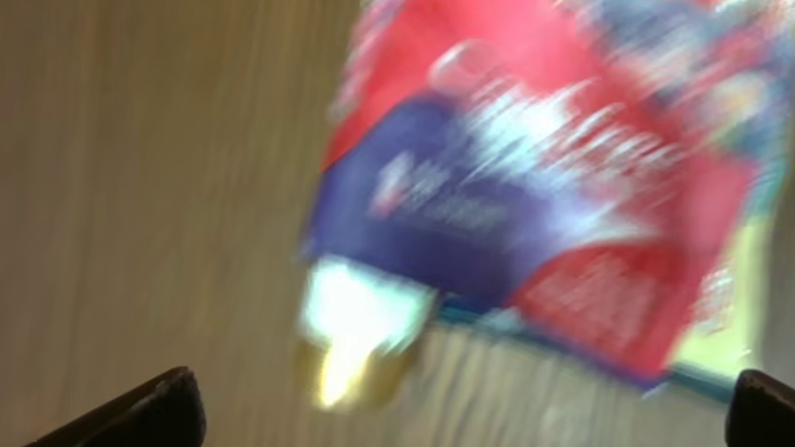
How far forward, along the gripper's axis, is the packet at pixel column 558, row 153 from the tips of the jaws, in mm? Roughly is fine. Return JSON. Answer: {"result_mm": 92}
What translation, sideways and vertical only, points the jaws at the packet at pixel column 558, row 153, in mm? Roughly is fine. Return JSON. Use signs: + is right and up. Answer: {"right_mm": 30, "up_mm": 14}
